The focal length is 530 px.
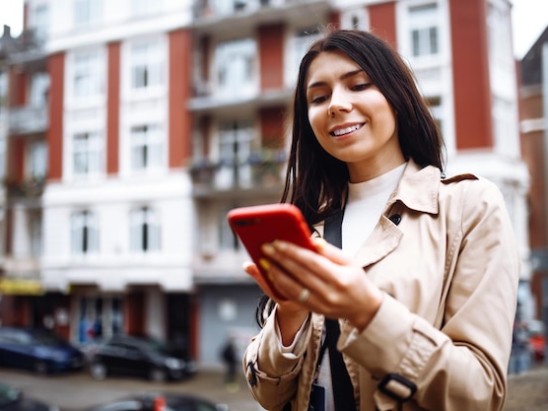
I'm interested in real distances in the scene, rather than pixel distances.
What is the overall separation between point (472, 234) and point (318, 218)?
1.56 feet

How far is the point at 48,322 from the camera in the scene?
18737 millimetres

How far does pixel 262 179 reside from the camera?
594 inches

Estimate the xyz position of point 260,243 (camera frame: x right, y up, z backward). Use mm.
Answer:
(-23, -66, -911)

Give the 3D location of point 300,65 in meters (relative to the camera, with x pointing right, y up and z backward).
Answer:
(0.07, 0.38, -1.44)

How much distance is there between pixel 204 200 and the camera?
16.5 metres

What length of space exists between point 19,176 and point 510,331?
20.8 meters

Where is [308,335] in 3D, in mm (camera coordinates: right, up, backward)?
(79, -302, -1239)

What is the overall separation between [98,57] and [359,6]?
28.6ft

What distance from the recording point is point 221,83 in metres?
16.7

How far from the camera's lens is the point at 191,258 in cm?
1581

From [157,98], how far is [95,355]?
7.84m

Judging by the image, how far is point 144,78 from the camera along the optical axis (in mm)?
16962

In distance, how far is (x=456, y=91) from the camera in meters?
13.4

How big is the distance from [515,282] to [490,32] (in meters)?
14.1

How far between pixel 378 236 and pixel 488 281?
252 mm

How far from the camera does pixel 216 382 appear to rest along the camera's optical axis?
45.4ft

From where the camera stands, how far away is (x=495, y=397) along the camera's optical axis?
1012mm

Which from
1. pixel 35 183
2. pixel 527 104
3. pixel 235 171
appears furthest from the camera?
pixel 35 183

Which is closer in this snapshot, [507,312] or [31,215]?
[507,312]

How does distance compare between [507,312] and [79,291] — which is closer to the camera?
[507,312]

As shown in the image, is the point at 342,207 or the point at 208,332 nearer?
the point at 342,207

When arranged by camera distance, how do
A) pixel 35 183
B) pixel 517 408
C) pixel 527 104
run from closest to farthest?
pixel 517 408 → pixel 527 104 → pixel 35 183
